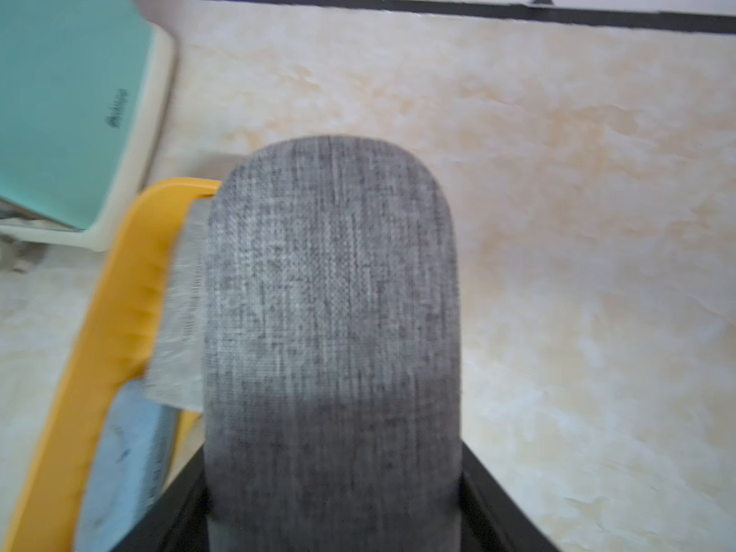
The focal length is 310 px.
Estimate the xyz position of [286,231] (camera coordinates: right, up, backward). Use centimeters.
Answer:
(-1.8, 0.9, -6.7)

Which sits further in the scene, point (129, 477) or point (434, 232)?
point (129, 477)

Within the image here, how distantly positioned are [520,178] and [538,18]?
0.192m

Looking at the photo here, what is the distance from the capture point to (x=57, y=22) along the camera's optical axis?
246mm

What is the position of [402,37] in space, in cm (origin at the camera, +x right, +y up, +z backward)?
(4.0, 26.9, -37.5)

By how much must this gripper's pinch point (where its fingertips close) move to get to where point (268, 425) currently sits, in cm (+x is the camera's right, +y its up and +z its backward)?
(-1.3, 1.8, 2.9)

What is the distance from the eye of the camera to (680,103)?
0.333m

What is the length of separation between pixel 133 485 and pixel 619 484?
38.9 cm

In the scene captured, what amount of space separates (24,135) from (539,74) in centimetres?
49.7

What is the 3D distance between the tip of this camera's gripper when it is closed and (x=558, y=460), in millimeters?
252

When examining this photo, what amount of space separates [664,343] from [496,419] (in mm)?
150

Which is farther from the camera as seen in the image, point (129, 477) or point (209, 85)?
point (209, 85)

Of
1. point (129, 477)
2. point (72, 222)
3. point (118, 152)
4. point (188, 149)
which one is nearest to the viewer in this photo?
point (129, 477)

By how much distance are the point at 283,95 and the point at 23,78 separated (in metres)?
0.236

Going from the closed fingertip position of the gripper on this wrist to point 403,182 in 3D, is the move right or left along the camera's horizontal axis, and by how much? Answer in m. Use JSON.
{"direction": "right", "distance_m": 0.018}

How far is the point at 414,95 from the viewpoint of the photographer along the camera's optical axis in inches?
13.94

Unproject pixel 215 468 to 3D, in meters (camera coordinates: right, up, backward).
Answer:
(-0.036, -0.042, -0.069)

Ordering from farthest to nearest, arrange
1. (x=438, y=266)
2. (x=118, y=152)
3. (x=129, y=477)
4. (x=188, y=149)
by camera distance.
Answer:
(x=188, y=149) > (x=118, y=152) > (x=129, y=477) > (x=438, y=266)

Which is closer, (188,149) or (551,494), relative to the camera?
(551,494)

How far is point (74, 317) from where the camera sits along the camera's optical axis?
317 mm

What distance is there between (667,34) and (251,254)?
1.643ft

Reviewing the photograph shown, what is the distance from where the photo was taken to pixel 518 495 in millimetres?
264

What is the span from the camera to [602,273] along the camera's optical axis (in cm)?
29.9

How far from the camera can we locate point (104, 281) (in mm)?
249

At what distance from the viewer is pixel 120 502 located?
0.240 metres

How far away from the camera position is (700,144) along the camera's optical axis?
0.322 meters

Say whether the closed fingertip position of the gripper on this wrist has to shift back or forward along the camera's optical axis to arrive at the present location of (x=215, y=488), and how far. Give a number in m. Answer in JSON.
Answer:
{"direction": "back", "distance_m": 0.026}
